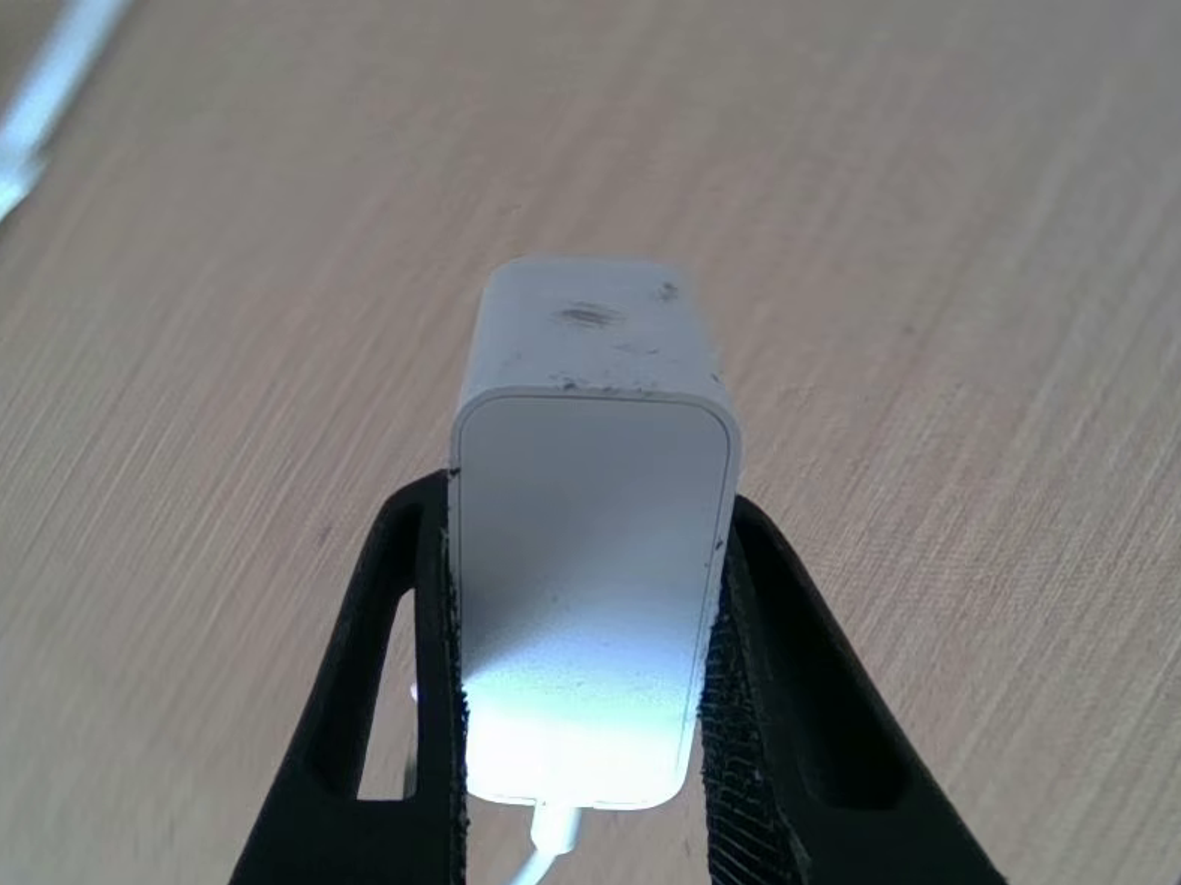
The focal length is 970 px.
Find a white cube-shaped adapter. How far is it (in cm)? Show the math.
Position in the image: (595, 429)
Edges: (450, 525), (724, 540)
Span in pixels = √((724 - 450)² + (540 - 525)²) = 274 px
True span ≈ 2.9 cm
Distance = focal length × true span / span in pixels = 970 × 2.9 / 274 = 10.3 cm
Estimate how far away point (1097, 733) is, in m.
0.261
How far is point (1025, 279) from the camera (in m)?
0.280
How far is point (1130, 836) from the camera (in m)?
0.258
